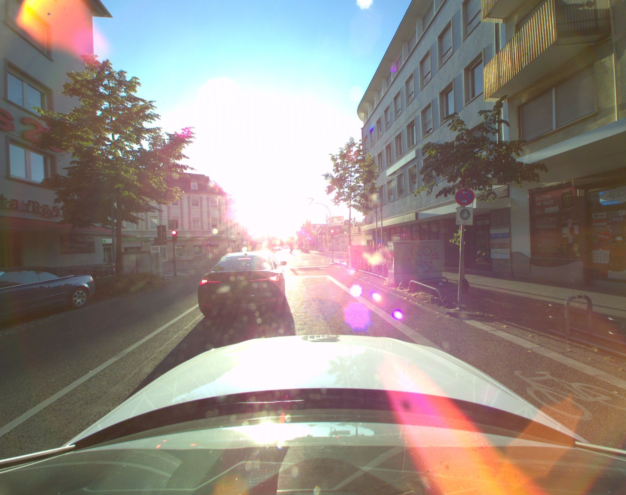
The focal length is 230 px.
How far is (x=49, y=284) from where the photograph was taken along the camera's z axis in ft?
20.4

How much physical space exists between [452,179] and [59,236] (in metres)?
16.9

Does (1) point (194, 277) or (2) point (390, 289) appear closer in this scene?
(2) point (390, 289)

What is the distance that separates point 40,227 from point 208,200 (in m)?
32.6

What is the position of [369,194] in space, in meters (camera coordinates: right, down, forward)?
(3.55, -3.43, 15.93)

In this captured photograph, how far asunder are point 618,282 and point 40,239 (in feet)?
69.1

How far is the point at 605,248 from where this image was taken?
6.67 m

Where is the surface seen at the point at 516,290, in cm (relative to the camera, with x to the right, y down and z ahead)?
(586, 129, 689)

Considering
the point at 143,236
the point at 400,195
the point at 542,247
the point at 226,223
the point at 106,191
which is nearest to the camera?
the point at 542,247

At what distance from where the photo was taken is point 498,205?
923 centimetres

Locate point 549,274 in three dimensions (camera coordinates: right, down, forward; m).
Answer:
(8.01, 0.98, 8.09)

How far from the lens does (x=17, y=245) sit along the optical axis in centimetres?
962

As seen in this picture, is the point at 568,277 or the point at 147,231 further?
the point at 147,231

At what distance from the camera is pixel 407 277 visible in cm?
891

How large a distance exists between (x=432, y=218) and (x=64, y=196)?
17410mm

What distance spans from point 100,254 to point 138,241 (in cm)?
2523

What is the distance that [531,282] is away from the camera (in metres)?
7.86

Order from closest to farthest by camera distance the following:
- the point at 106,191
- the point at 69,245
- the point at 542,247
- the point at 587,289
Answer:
1. the point at 587,289
2. the point at 542,247
3. the point at 106,191
4. the point at 69,245

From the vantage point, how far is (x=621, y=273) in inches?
251

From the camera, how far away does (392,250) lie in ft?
29.3

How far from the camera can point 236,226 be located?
5092cm

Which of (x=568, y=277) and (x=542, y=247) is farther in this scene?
(x=542, y=247)

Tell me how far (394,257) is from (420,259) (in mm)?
1062
